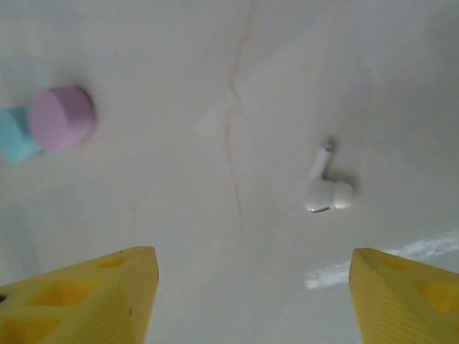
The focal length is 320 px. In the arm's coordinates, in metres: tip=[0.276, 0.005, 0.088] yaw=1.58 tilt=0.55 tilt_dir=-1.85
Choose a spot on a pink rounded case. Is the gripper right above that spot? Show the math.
Pink rounded case: pixel (62, 118)
Going straight down, the gripper lands at: (328, 180)
Gap right in the picture ≈ -0.181 m
Gap up in the picture ≈ 0.012 m
Picture right, in the arm's axes = (cos(yaw), sin(yaw)) = (cos(1.58), sin(1.58)) = (-0.009, 1.000)
Picture up, in the arm's axes = (-sin(yaw), cos(yaw)) = (-1.000, -0.009)
Move = gap right × picture right + gap up × picture up = -0.181 × (-0.009, 1.000) + 0.012 × (-1.000, -0.009) = (-0.010, -0.181) m
New position = tip + move = (0.276, 0.005) + (-0.010, -0.181) = (0.266, -0.176) m
Length of the move = √((-0.010)² + (-0.181)²) = 0.181 m
Lined up (within 0.02 m)? 0.181 ≥ 0.02, so no
